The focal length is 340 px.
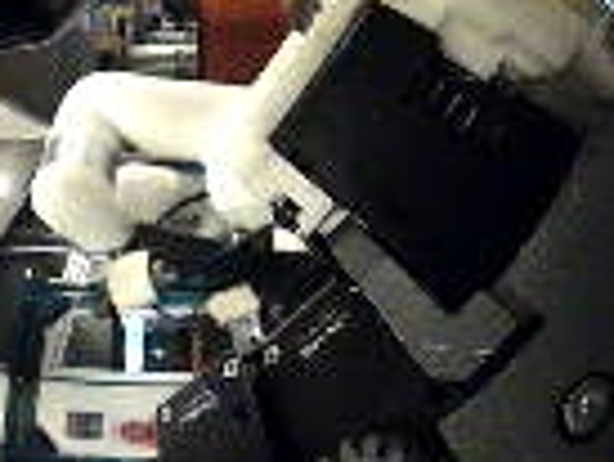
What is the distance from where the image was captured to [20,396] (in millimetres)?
438

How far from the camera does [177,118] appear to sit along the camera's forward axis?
304mm

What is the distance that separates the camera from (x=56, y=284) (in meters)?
0.521

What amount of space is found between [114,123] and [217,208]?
0.143m

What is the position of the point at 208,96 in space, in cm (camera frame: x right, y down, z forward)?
(-9.3, -13.3, 31.6)

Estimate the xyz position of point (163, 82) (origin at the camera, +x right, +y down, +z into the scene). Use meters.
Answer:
(-0.140, -0.149, 0.304)

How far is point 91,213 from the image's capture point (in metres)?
0.278

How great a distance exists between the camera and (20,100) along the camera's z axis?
1.838 metres

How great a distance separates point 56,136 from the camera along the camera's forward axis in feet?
0.927

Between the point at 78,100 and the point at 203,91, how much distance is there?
0.473ft

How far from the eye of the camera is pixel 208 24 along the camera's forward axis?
224.7 centimetres

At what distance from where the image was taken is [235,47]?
94.01 inches

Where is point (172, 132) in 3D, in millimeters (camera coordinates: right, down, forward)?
(-128, -94, 307)

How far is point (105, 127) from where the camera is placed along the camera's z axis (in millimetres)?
296
